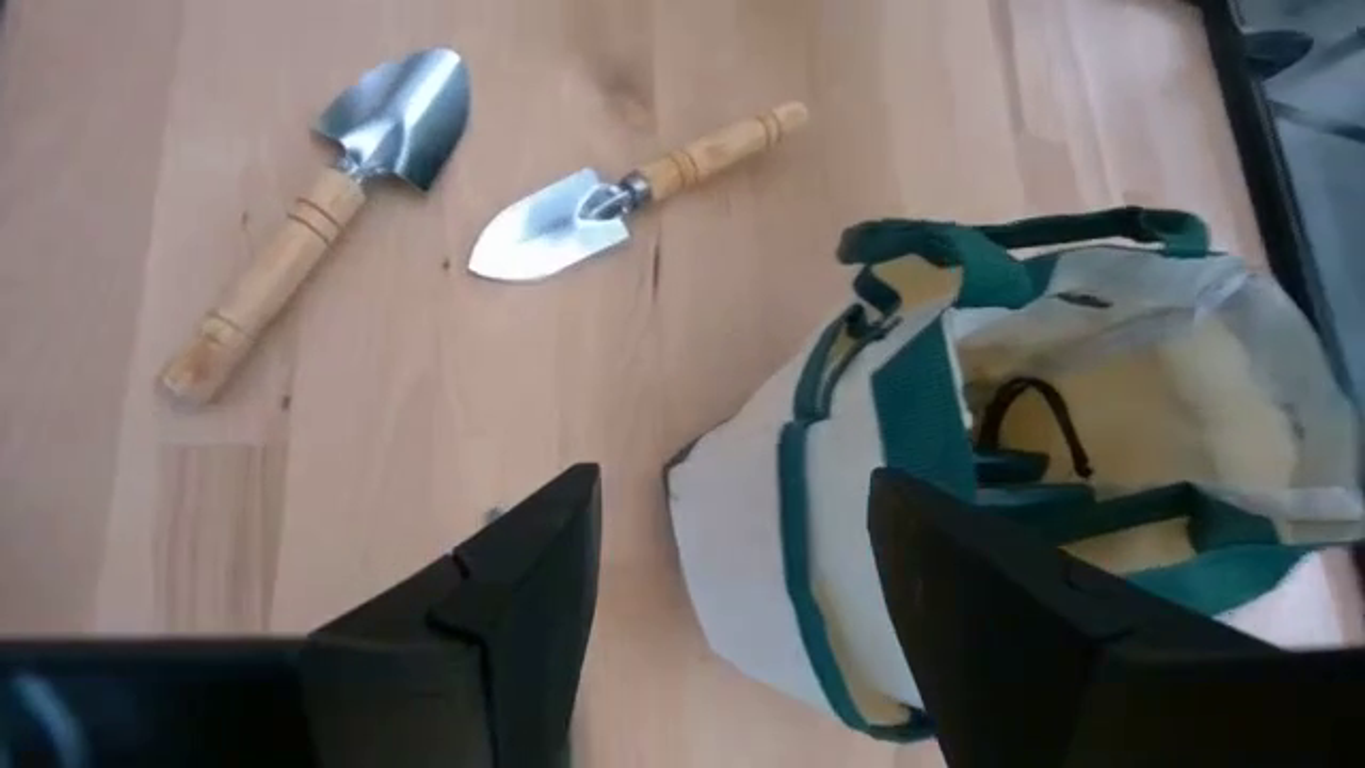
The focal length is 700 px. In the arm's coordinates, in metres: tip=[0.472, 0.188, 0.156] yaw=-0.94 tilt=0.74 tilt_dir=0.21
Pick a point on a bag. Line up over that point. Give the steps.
Bag: pixel (1048, 470)
Going straight down, the gripper lands at: (551, 552)
Offset right in the picture ≈ 0.210 m
Offset up in the picture ≈ 0.037 m
Picture right, in the arm's axes = (cos(yaw), sin(yaw)) = (cos(-0.94), sin(-0.94)) = (0.590, -0.808)
Picture up, in the arm's axes = (-sin(yaw), cos(yaw)) = (0.808, 0.590)
Move = offset right * picture right + offset up * picture up = 0.210 * (0.590, -0.808) + 0.037 * (0.808, 0.590) = (0.154, -0.148) m
Target = tip + move = (0.472, 0.188) + (0.154, -0.148) = (0.626, 0.040) m
Length of the move = sqrt(0.154^2 + (-0.148)^2) = 0.214 m
Lined up before the move (within 0.02 m)? 0.214 >= 0.02, so no
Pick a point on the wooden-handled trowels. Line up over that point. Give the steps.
Wooden-handled trowels: pixel (630, 197)
Going straight down, the gripper lands at: (551, 552)
Offset right in the picture ≈ 0.024 m
Offset up in the picture ≈ 0.151 m
Picture right, in the arm's axes = (cos(yaw), sin(yaw)) = (cos(-0.94), sin(-0.94)) = (0.590, -0.808)
Picture up, in the arm's axes = (-sin(yaw), cos(yaw)) = (0.808, 0.590)
Move = offset right * picture right + offset up * picture up = 0.024 * (0.590, -0.808) + 0.151 * (0.808, 0.590) = (0.136, 0.070) m
Target = tip + move = (0.472, 0.188) + (0.136, 0.070) = (0.608, 0.258) m
Length of the move = sqrt(0.136^2 + 0.070^2) = 0.153 m
Lined up before the move (within 0.02 m)? 0.153 >= 0.02, so no
